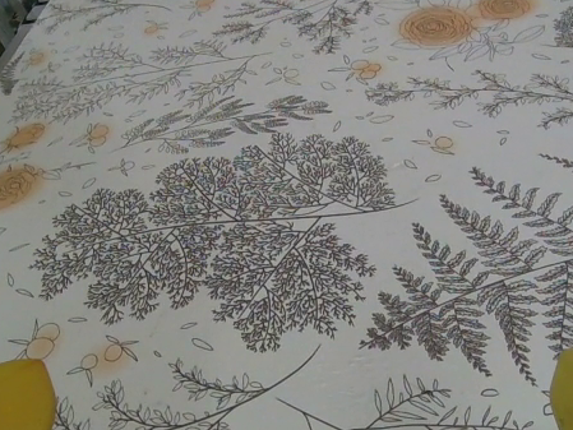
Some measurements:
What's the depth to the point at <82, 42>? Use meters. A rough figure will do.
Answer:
0.33 meters
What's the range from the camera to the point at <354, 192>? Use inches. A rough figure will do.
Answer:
8 inches
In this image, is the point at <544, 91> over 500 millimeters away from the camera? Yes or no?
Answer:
no
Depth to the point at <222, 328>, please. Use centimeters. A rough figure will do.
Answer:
18 centimeters
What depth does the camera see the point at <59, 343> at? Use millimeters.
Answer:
188 millimeters
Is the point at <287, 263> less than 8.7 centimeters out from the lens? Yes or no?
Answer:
no
